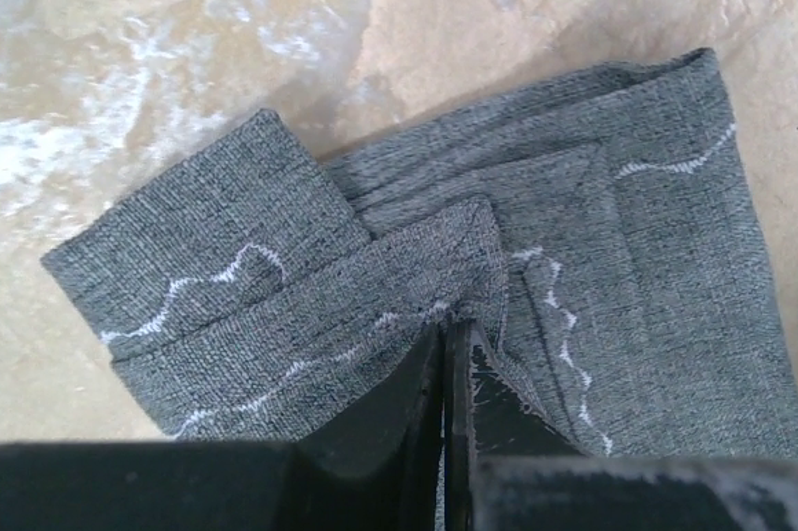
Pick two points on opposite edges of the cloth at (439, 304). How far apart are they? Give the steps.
Real span ≈ 16.0 cm
Endpoints: (112, 351), (766, 259)
Span in the image = √((766 − 112)² + (351 − 259)²) = 660 px
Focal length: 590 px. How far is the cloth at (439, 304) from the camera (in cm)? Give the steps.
Distance = focal length × real span ÷ span in the image = 590 × 16.0 ÷ 660 = 14.3 cm
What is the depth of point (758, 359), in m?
0.160
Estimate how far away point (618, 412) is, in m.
0.163
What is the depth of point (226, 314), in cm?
13.6
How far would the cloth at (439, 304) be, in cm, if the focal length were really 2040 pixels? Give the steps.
Distance = focal length × real span ÷ span in the image = 2040 × 16.0 ÷ 660 = 49.5 cm
